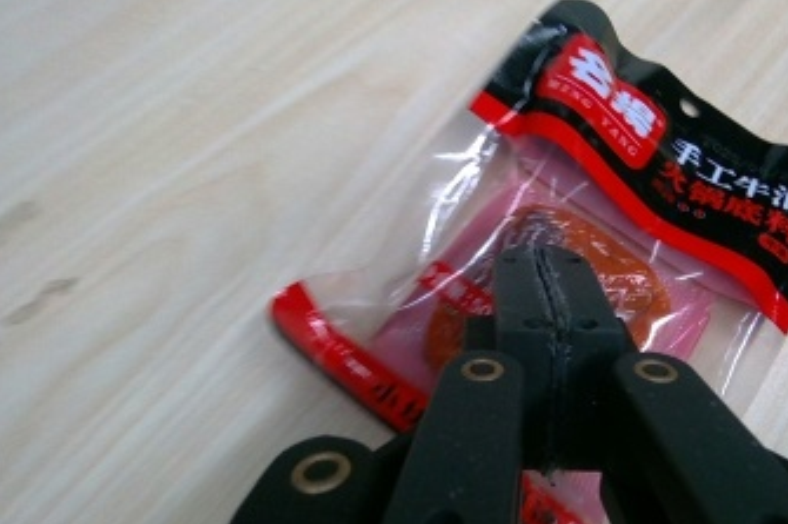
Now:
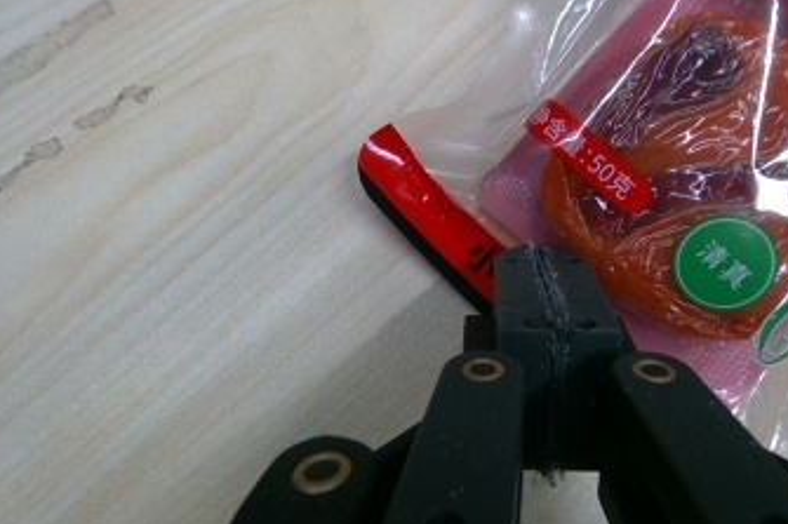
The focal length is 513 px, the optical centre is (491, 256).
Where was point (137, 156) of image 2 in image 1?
[66, 344]
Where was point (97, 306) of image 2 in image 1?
[33, 491]
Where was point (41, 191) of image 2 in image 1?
out of view
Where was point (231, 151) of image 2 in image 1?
[152, 330]
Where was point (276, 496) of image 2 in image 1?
on the gripper
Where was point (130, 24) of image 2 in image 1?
[52, 222]
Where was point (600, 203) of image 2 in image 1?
hidden
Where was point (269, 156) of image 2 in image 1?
[186, 330]
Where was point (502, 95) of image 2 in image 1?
[386, 252]
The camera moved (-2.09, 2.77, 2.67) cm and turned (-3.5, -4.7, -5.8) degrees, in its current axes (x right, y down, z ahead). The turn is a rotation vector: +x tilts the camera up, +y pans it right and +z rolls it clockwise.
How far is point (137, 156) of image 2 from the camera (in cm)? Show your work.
In image 1: (66, 344)
Lens distortion: small
Without the rotation = (66, 344) rotated by (3.5, 4.7, 5.8) degrees = (130, 269)
Parallax in y = 269 - 156 = 113 px
Pixels from centre = 269 - 256 = 13 px
Depth = (focal length * move down - pixels from centre * move ahead) / parallax = (513 * 2.77 - 13 * 2.67) / 113 = (1421.01 - 34.71) / 113 = 1386.3 / 113 = 12.3 cm
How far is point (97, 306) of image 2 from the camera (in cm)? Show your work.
In image 1: (33, 491)
Lens distortion: small
Without the rotation = (33, 491) rotated by (3.5, 4.7, 5.8) degrees = (95, 399)
Parallax in y = 399 - 306 = 93 px
Pixels from centre = 399 - 256 = 143 px
Depth = (focal length * move down - pixels from centre * move ahead) / parallax = (513 * 2.77 - 143 * 2.67) / 93 = (1421.01 - 381.81) / 93 = 1039.2 / 93 = 11.2 cm
